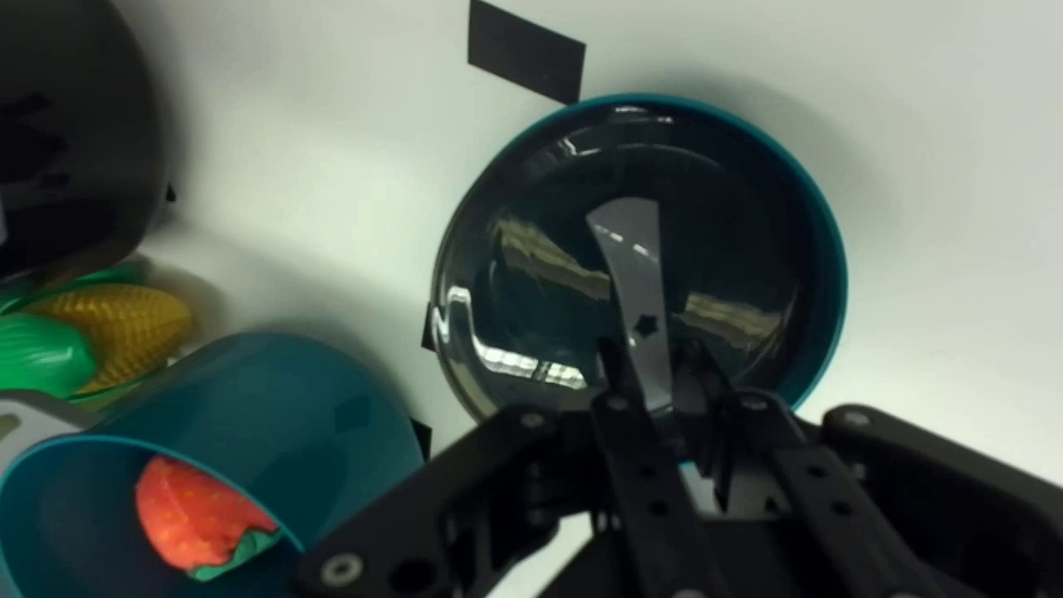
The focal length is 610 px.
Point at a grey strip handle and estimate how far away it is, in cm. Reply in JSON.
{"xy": [636, 266], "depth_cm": 16.3}
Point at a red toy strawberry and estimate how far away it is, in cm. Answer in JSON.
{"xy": [199, 516], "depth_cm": 21.4}
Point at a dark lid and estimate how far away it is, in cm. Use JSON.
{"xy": [553, 324], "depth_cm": 17.7}
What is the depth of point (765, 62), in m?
0.168
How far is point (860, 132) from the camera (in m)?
0.170
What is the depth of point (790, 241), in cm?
16.0
